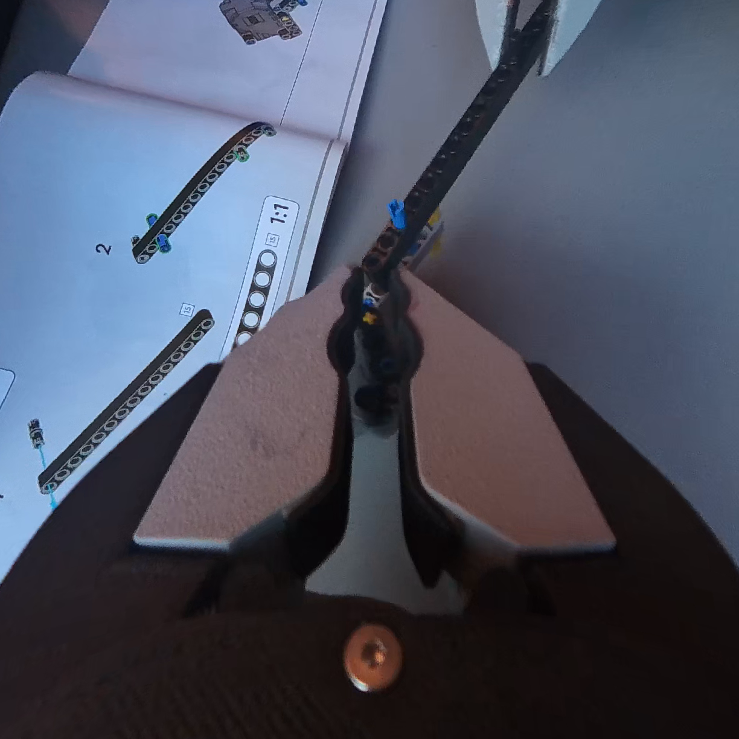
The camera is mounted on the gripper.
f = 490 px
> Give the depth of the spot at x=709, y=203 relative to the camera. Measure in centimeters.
22
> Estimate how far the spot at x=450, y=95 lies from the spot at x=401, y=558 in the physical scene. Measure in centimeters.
20
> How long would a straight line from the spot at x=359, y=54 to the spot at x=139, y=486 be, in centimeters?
22
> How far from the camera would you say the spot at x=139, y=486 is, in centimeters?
7
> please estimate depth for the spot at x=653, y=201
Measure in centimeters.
21
